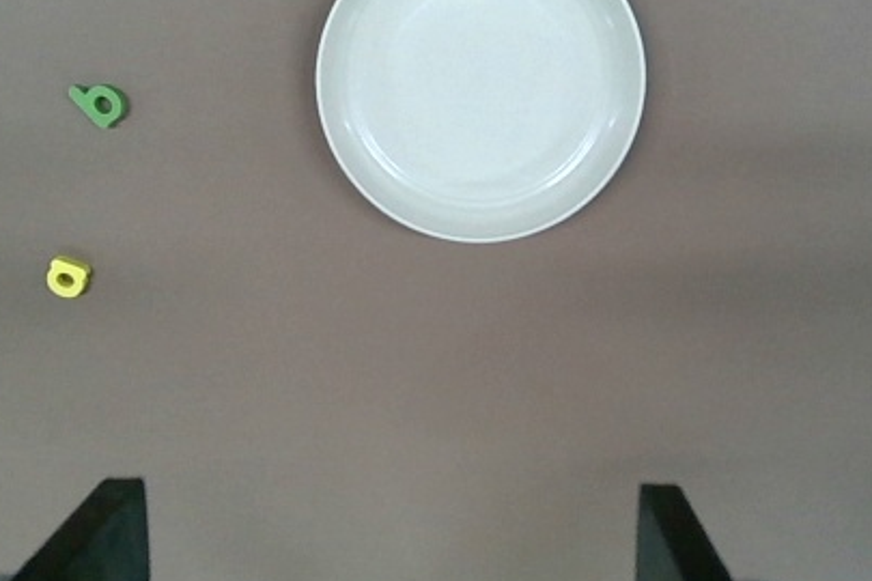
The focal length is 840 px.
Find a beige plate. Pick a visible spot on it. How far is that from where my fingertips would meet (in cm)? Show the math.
Where the fingertips would meet: pixel (400, 502), depth ≈ 16.4 cm
Beige plate: pixel (483, 78), depth ≈ 52.1 cm
Ahead = object depth - fingertip depth = 52.1 - 16.4 = 35.7 cm
Right of the fingertips ≈ 2.8 cm
Down from the fingertips ≈ -13.5 cm
Distance = sqrt(ahead^2 + right^2 + down^2) = sqrt(35.7^2 + 2.8^2 + (-13.5)^2) = 38.3 cm
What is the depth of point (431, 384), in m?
0.587
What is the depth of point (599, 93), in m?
0.517
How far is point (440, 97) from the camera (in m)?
0.524
